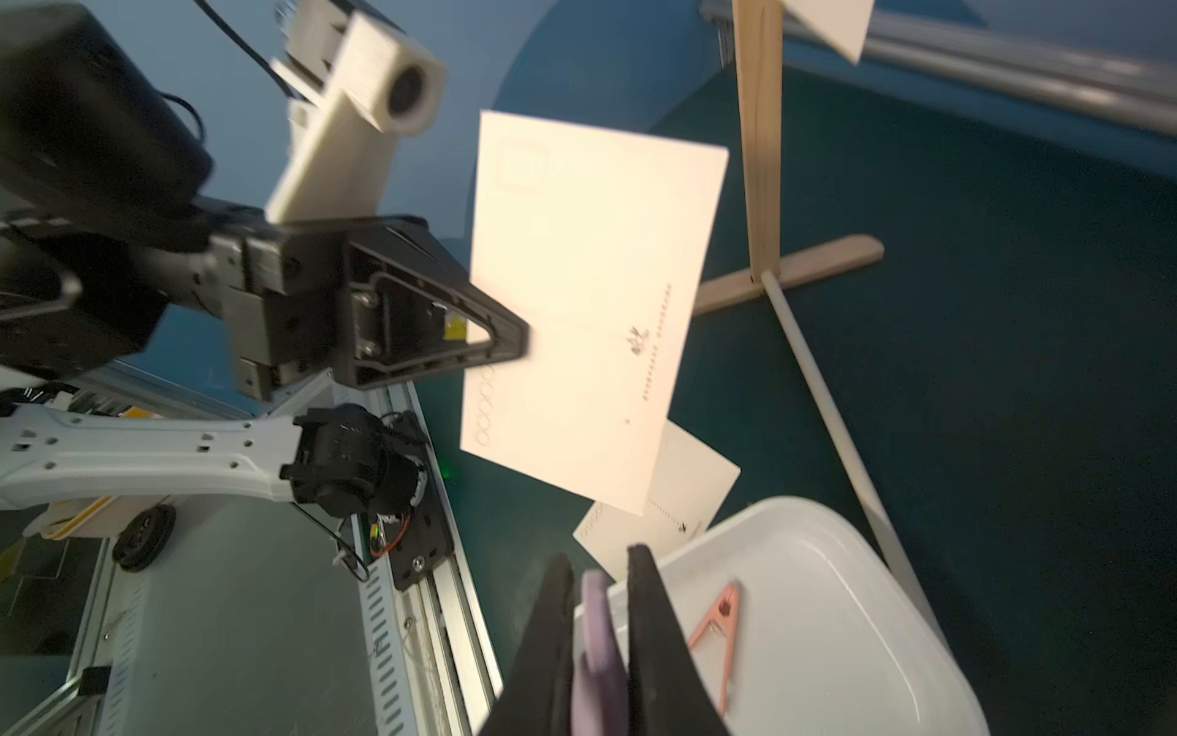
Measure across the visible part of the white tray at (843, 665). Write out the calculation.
Physical size ≈ 14.5 cm
Edge pixels: (729, 697), (907, 599)
Size in the image = √((907 - 729)² + (697 - 599)²) = 203 px
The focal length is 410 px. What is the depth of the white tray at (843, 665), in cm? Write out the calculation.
Distance = focal length · physical size / size in the image = 410 · 14.5 / 203 = 29.3 cm
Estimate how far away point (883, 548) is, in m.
0.31
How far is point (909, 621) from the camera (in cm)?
26.0
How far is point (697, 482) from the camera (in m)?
0.40
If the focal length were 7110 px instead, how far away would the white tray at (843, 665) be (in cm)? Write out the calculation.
Distance = focal length · physical size / size in the image = 7110 · 14.5 / 203 = 507.9 cm
